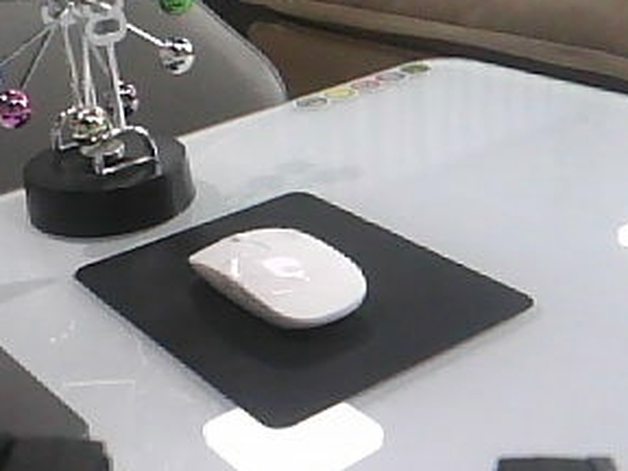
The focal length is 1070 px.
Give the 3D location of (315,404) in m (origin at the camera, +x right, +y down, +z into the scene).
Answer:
(0.000, 0.075, 0.471)

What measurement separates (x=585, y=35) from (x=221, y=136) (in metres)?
0.68

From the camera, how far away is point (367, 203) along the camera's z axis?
2.191 ft

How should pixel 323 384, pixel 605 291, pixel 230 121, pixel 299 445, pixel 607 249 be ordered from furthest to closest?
pixel 230 121, pixel 607 249, pixel 605 291, pixel 323 384, pixel 299 445

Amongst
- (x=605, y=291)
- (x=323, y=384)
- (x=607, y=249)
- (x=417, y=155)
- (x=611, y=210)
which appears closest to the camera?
(x=323, y=384)

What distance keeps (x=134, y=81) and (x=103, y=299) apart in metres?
0.36

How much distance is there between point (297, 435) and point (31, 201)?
11.38 inches

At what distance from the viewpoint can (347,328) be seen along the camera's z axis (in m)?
0.53

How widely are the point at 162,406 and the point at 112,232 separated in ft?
0.64

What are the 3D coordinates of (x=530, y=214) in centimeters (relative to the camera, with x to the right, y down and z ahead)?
(12.9, -1.2, 63.7)

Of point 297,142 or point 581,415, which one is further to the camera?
point 297,142

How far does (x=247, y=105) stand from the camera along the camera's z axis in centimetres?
88.0

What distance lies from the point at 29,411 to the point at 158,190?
0.22 m

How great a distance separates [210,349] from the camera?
0.52 m

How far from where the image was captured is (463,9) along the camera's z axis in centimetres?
144.0

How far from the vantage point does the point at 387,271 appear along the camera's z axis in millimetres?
581

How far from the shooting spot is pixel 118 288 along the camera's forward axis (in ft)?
1.92

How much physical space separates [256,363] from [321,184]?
0.22m

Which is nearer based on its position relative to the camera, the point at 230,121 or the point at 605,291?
the point at 605,291

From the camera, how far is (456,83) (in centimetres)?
87.0

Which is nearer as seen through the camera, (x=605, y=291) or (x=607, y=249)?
(x=605, y=291)

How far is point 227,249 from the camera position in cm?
56.8

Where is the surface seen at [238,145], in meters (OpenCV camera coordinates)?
(-0.055, -0.066, 0.780)
